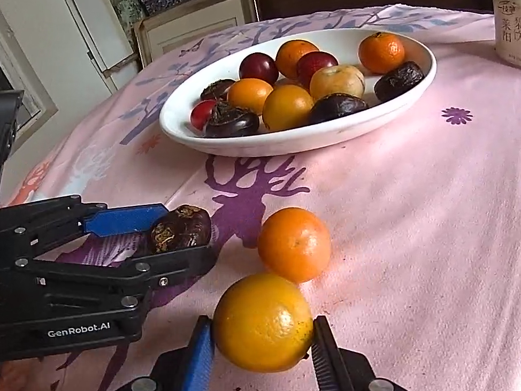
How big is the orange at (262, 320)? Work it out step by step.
Real size ≈ 3.4 cm
Opposite edges: (262, 273), (262, 372)
Size in pixels = 372 - 273 = 99 px
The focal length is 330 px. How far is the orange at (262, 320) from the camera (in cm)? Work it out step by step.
Depth = focal length × real size / size in pixels = 330 × 3.4 / 99 = 11.3 cm
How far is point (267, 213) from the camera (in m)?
0.203
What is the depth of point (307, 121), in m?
0.216
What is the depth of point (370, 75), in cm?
27.8
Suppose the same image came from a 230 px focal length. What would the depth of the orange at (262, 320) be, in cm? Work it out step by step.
Depth = focal length × real size / size in pixels = 230 × 3.4 / 99 = 7.9 cm
